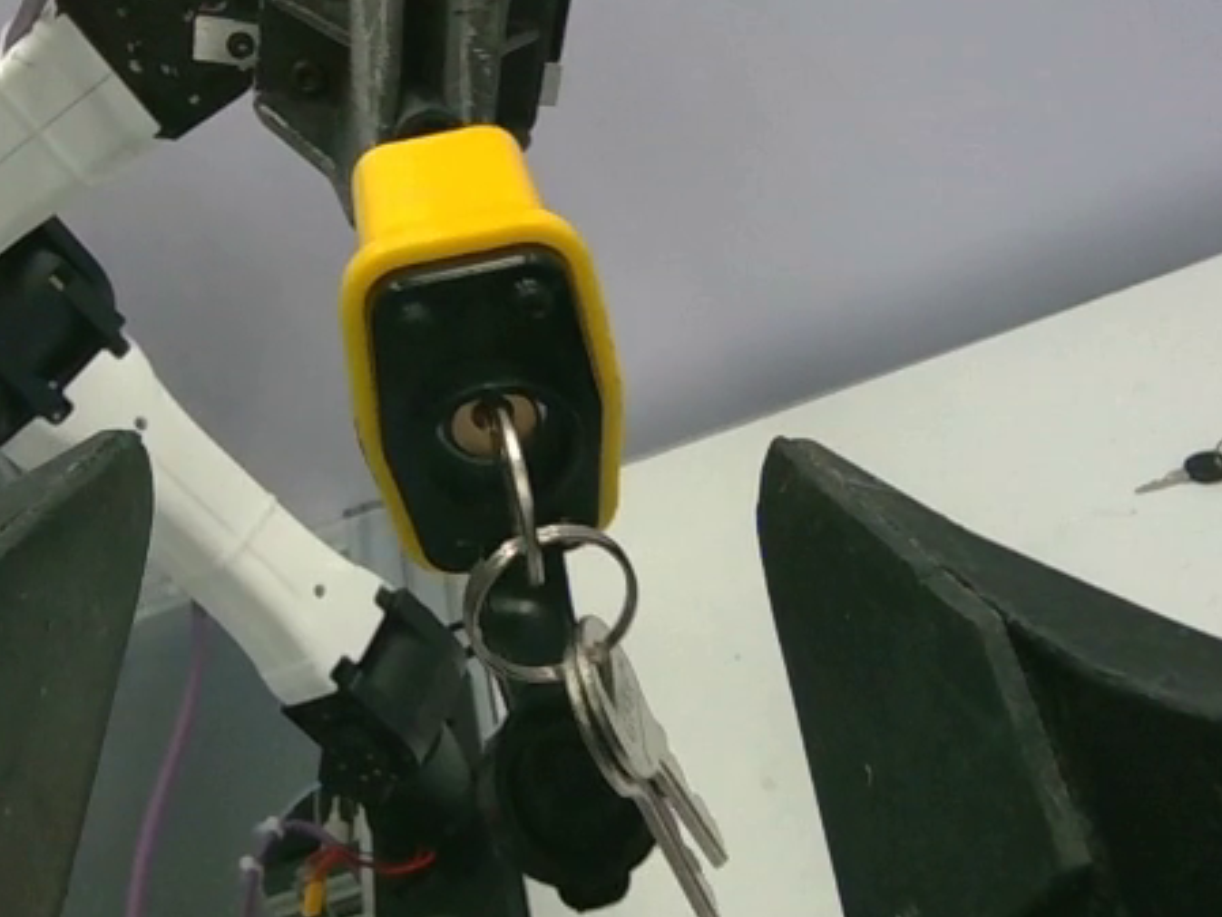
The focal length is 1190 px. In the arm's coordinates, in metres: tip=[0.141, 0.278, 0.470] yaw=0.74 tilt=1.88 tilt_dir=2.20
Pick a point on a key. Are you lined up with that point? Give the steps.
Key: pixel (502, 436)
Where the gripper would land, going straight down: (452, 461)
Error right in the picture ≈ 0.010 m
Error up in the picture ≈ -0.012 m (as if seen from straight overhead; perspective puts the point's pixel above the landing spot)
Picture right, in the arm's axes = (cos(yaw), sin(yaw)) = (cos(0.74), sin(0.74)) = (0.738, 0.674)
Picture up, in the arm's axes = (-sin(yaw), cos(yaw)) = (-0.674, 0.738)
Move = error right · picture right + error up · picture up = 0.010 · (0.738, 0.674) + (-0.012) · (-0.674, 0.738) = (0.015, -0.002) m
Target = tip + move = (0.141, 0.278) + (0.015, -0.002) = (0.156, 0.276) m
Distance to move = √(0.015² + (-0.002)²) = 0.015 m
Lined up (within 0.02 m)? 0.015 < 0.02, so yes
